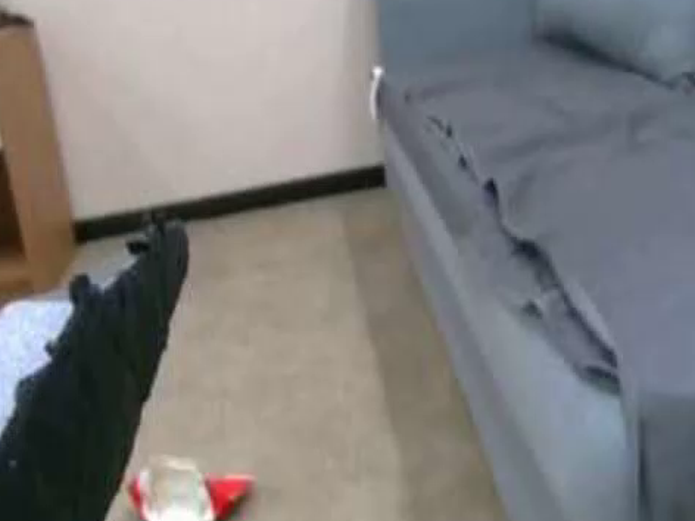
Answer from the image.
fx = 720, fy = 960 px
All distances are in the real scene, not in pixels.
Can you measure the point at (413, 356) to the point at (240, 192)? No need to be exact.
approximately 3 feet
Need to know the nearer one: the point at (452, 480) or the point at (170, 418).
the point at (452, 480)
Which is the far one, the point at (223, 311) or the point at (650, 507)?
the point at (223, 311)
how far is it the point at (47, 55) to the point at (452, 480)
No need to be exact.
approximately 5 feet
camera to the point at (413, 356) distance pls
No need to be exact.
approximately 4 feet
